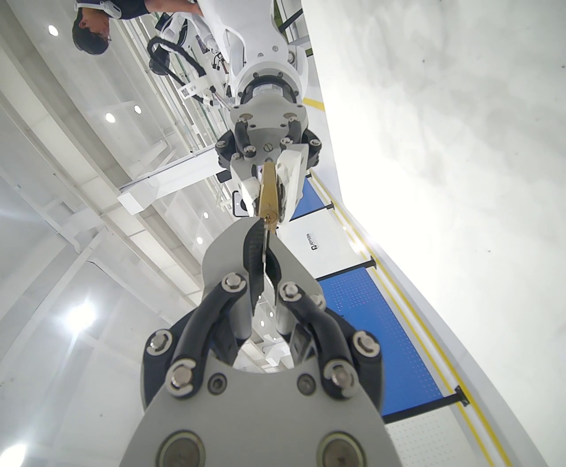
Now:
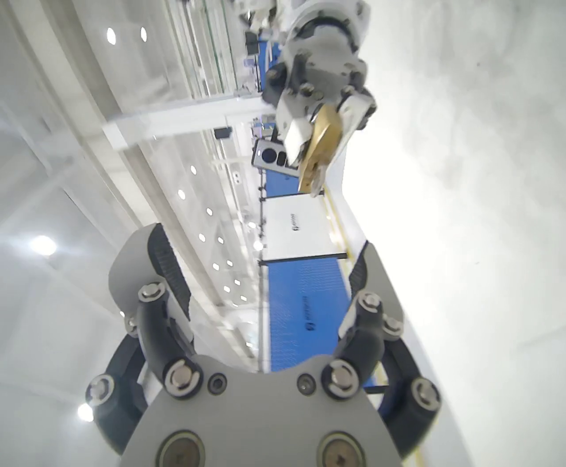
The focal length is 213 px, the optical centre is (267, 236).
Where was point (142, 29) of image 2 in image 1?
[136, 106]
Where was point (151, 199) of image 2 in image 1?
[172, 251]
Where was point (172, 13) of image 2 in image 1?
[158, 85]
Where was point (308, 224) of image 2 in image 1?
[326, 240]
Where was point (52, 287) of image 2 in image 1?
[95, 356]
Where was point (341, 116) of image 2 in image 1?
[276, 172]
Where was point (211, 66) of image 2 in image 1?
[201, 121]
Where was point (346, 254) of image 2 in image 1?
[374, 261]
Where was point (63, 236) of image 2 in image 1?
[98, 305]
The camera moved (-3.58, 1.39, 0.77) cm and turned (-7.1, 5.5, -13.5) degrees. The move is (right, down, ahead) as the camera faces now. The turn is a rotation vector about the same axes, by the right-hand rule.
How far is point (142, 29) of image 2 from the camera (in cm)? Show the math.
Same point in image 1: (136, 106)
Lens distortion: too large to triangulate
Depth ~ 356.8 cm
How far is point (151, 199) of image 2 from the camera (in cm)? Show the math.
Same point in image 1: (172, 251)
Lens distortion: small
With the camera's turn undone = (172, 251) rotated by (7.1, -5.5, 13.5) degrees = (148, 199)
Disparity in x = 148 - 151 = -3 px, too small to triangulate
Depth ~ 435.3 cm
